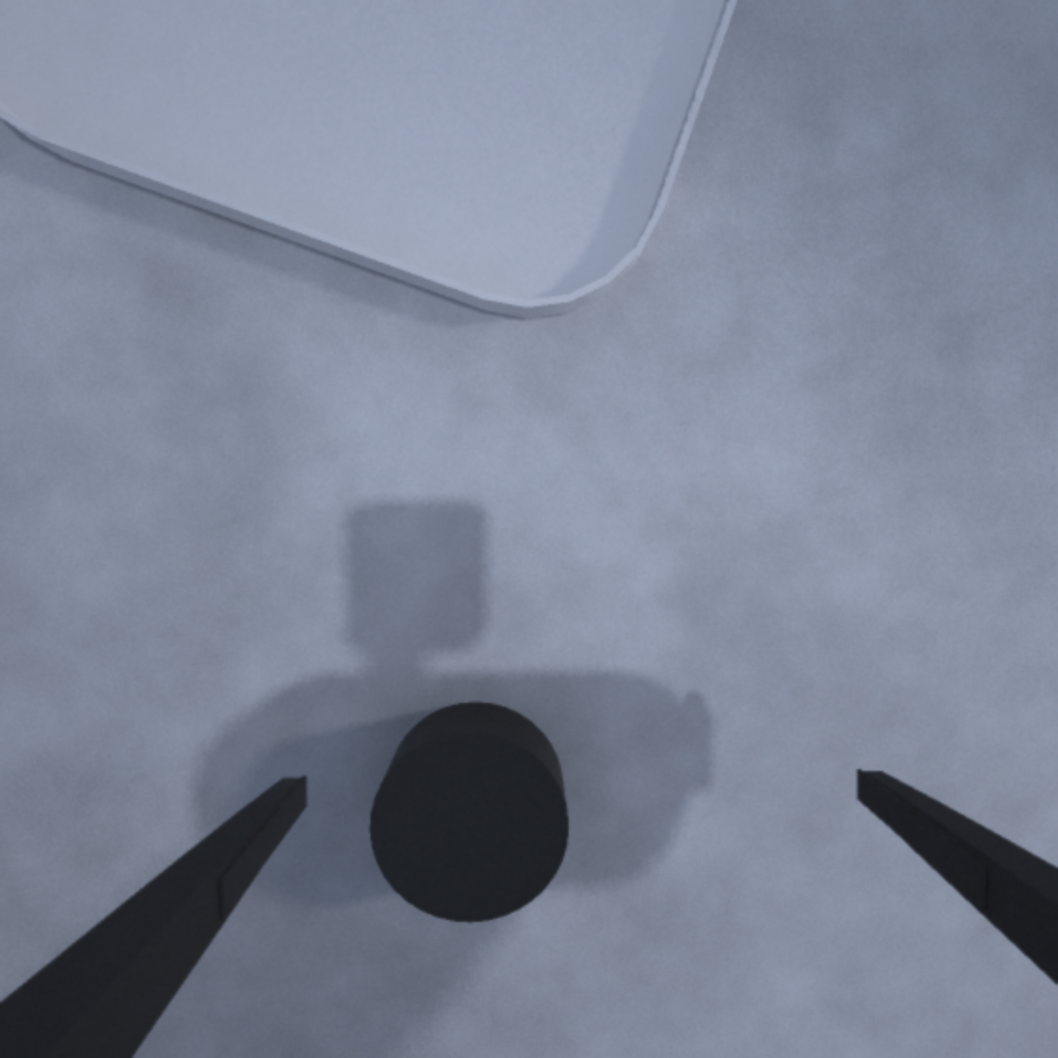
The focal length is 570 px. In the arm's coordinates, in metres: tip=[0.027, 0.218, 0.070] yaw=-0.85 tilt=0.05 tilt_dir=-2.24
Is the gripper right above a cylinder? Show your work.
Cylinder: pixel (471, 813)
Where the gripper would land: (554, 651)
Error right in the picture ≈ -0.026 m
Error up in the picture ≈ -0.040 m
Picture right, in the arm's axes = (cos(yaw), sin(yaw)) = (cos(-0.85), sin(-0.85)) = (0.660, -0.751)
Picture up, in the arm's axes = (-sin(yaw), cos(yaw)) = (0.751, 0.660)
Move = error right × picture right + error up × picture up = -0.026 × (0.660, -0.751) + (-0.040) × (0.751, 0.660) = (-0.047, -0.007) m
New position = tip + move = (0.027, 0.218) + (-0.047, -0.007) = (-0.020, 0.211) m
Length of the move = √((-0.047)² + (-0.007)²) = 0.048 m
Lined up (within 0.02 m)? 0.048 ≥ 0.02, so no
